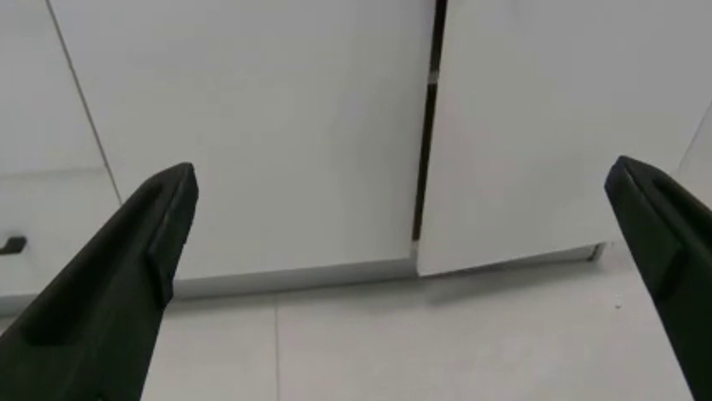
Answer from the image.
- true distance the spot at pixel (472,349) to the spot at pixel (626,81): 44.0 cm
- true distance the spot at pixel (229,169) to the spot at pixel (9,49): 26.2 cm
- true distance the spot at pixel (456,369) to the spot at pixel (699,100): 49.9 cm
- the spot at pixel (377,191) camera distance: 76.0 cm
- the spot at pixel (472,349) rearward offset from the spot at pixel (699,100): 12.7 cm
